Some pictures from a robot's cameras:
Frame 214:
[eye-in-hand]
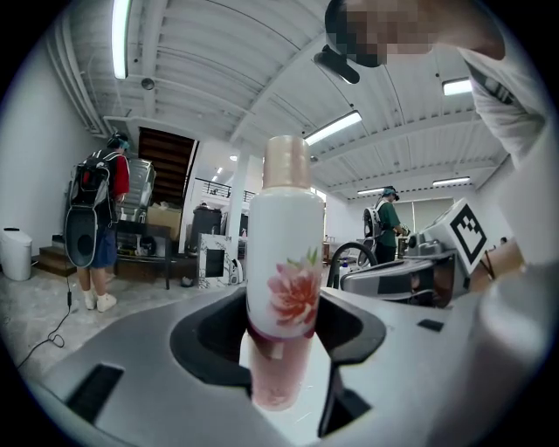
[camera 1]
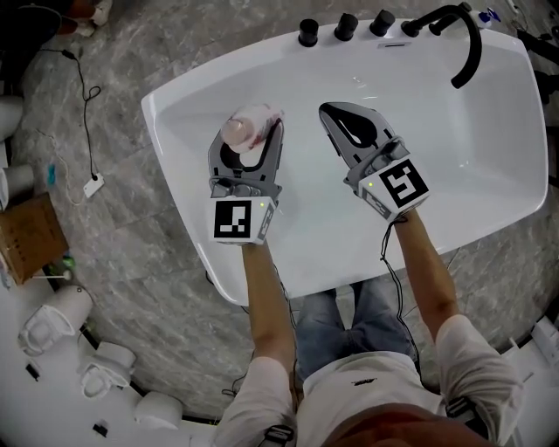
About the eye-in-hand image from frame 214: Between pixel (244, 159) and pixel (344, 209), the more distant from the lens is pixel (344, 209).
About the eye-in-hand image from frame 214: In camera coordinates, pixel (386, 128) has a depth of 1.72 m.
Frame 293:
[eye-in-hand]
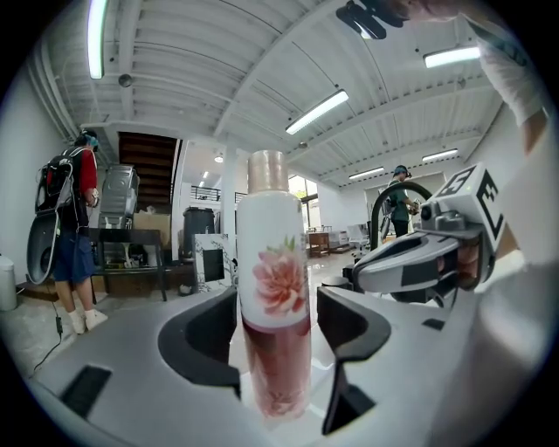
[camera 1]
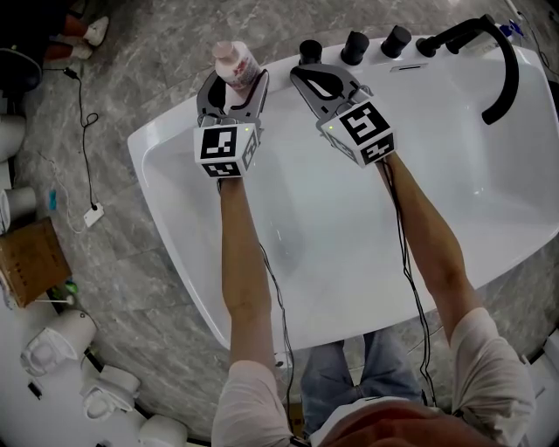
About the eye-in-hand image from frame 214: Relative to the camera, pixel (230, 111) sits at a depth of 1.85 m.
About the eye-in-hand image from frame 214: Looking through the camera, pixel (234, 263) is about 2.20 m away.
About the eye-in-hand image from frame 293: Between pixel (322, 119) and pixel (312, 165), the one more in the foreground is pixel (322, 119).
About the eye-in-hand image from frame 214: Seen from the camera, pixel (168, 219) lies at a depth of 1.88 m.
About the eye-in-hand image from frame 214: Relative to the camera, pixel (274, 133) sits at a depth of 2.46 m.
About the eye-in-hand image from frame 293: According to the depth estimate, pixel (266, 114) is 2.06 m from the camera.
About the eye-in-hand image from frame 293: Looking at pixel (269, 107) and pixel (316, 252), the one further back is pixel (316, 252).
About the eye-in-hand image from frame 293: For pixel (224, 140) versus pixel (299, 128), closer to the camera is pixel (299, 128).
